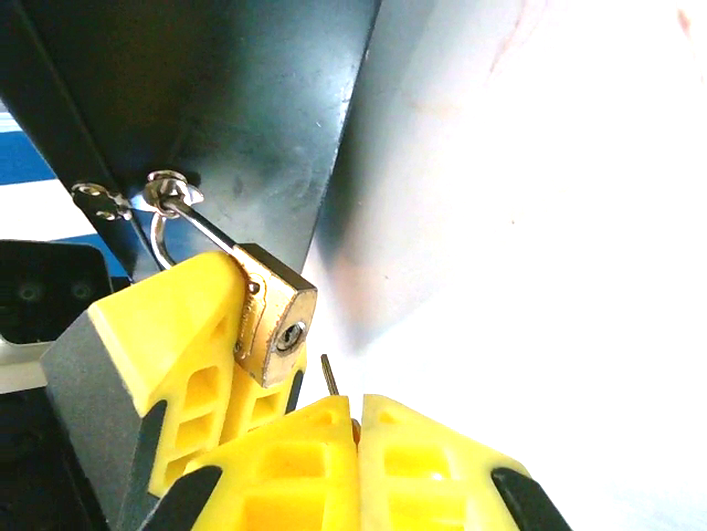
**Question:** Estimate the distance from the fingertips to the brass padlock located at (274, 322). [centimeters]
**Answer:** around 3.2 centimeters

